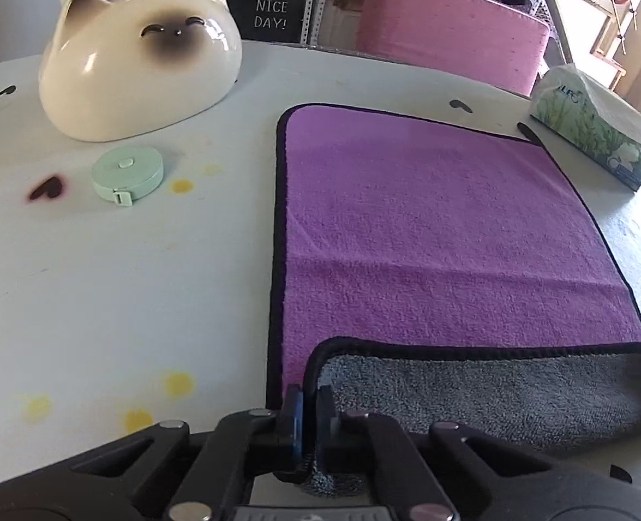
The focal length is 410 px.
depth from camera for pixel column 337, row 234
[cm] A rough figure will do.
24 cm
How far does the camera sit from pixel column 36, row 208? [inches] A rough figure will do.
9 in
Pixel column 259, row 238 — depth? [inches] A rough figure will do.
9 in
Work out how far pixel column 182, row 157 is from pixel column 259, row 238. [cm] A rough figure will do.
10 cm
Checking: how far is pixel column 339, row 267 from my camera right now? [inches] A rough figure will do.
9 in
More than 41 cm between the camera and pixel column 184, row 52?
no
